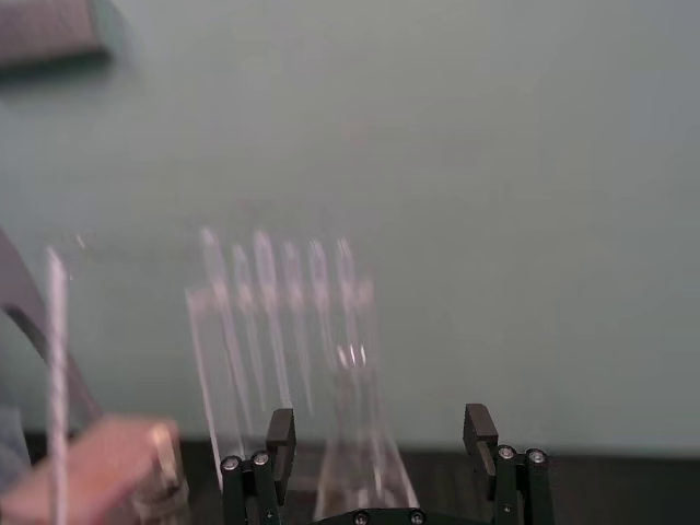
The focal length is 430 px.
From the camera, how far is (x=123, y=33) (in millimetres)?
657

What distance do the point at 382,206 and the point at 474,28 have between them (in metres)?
0.27

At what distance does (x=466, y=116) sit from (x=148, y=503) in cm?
56.9

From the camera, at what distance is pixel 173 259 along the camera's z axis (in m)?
0.74

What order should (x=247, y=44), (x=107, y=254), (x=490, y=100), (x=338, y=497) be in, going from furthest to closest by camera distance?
(x=107, y=254) > (x=247, y=44) > (x=490, y=100) > (x=338, y=497)

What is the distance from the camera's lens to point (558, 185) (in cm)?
59.3

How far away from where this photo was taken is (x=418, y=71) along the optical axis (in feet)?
1.94

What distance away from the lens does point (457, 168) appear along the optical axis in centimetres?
61.3

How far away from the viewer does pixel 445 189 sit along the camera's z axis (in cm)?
62.3

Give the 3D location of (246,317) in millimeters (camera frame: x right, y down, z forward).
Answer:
(-96, 43, 387)

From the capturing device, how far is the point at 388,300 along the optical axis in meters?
0.68

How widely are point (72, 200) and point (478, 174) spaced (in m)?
0.68

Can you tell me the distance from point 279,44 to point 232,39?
7.3cm

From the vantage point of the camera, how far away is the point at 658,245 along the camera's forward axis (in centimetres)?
58.7

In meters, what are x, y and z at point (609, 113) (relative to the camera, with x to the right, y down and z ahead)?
(0.336, -0.206, 0.561)

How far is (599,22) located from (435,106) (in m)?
0.22

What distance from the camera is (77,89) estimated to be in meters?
0.69

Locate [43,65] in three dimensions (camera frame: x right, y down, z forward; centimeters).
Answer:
(-50.5, -33.2, 69.3)

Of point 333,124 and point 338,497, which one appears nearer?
point 338,497

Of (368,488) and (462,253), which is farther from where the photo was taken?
(462,253)

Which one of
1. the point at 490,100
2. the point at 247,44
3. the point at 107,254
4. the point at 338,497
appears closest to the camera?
the point at 338,497

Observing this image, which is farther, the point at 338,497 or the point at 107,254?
the point at 107,254

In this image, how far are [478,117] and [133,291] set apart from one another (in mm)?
641
